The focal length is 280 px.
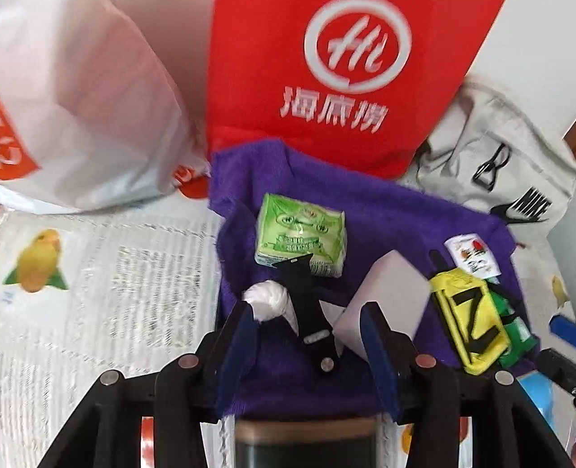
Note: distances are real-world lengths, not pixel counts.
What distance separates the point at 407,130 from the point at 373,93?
0.198ft

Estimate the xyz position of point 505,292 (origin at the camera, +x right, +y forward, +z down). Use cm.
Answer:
(25.5, 24.6, 6.9)

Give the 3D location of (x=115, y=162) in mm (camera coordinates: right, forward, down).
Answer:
(-134, 178, -55)

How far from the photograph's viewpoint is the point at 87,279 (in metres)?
0.186

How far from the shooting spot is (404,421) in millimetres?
59

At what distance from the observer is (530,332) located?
8.22 inches

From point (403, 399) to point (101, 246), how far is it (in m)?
0.246

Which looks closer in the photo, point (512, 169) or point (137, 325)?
point (137, 325)

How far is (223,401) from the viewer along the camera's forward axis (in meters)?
0.069

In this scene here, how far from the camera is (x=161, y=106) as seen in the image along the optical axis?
7.58 inches

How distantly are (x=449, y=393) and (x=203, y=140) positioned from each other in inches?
11.44

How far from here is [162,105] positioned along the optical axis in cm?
19.4

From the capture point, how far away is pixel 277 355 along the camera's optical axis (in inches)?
7.33

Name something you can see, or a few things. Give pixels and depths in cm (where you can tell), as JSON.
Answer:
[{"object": "yellow pouch", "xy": [468, 322], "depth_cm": 20.7}, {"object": "white plastic bag", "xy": [64, 83]}, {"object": "grey Nike bag", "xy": [504, 169], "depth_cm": 25.1}, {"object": "green tissue pack", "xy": [300, 240], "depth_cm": 21.0}, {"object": "black strap", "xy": [309, 316], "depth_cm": 19.1}, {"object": "purple towel", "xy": [382, 213], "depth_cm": 28.3}]

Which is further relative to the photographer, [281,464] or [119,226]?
[119,226]

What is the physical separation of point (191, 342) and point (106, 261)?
10.3 centimetres

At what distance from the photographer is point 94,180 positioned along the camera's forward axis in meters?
0.177

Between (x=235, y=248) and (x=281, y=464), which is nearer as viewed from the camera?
(x=281, y=464)
